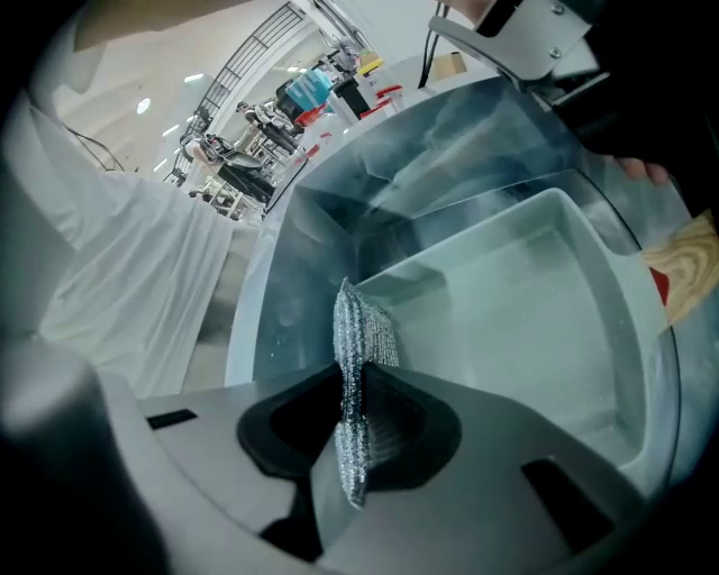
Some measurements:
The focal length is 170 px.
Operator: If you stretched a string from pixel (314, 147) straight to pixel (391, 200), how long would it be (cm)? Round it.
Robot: Just about 64 cm.
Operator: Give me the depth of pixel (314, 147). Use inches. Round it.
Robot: Roughly 23 in.
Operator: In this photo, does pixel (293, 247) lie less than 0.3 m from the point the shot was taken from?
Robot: Yes
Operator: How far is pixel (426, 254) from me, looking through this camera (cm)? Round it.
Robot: The camera is 13 cm from pixel (426, 254).
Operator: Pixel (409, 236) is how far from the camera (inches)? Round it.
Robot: About 8 in from the camera.
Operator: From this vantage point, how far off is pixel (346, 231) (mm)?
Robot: Depth: 226 mm.
